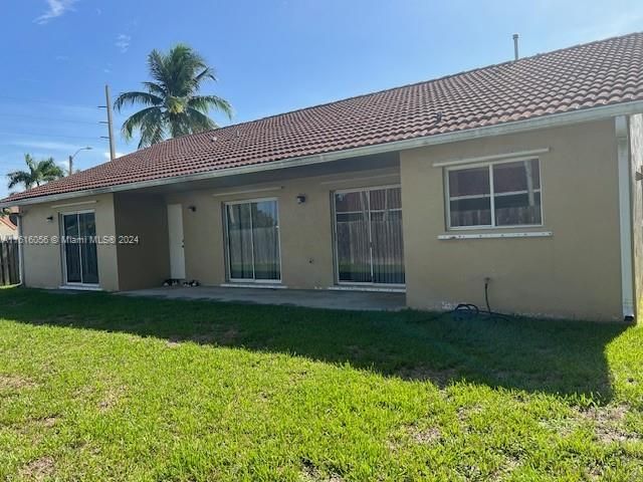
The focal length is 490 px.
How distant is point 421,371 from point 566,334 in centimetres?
242

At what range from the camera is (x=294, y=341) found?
267 inches

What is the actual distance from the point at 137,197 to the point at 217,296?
471cm

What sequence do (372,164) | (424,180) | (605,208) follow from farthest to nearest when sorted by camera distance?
(372,164) → (424,180) → (605,208)

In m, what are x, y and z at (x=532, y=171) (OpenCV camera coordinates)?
(3.36, -1.11, 7.75)

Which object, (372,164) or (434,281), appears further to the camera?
(372,164)

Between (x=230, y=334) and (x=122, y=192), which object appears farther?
(x=122, y=192)

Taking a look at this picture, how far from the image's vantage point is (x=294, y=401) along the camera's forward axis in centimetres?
450

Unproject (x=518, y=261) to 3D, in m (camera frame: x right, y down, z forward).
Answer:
(3.17, 0.33, 7.83)

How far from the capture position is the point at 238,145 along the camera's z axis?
45.1 feet

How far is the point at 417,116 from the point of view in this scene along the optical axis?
9.90m

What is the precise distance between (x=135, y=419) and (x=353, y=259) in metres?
8.05

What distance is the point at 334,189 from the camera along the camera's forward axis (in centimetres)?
1191

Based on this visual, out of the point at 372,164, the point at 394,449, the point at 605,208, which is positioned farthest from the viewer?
the point at 372,164

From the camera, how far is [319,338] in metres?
6.88

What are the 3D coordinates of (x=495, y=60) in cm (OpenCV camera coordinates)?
(471, -488, 1318)

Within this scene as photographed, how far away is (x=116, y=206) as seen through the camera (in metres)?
13.8

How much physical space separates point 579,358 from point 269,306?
601cm

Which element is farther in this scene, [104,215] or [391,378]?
[104,215]

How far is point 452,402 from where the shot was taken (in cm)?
432

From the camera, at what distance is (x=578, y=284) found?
7.31 metres

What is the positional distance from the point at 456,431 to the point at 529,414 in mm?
693

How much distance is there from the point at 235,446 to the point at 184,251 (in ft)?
39.0
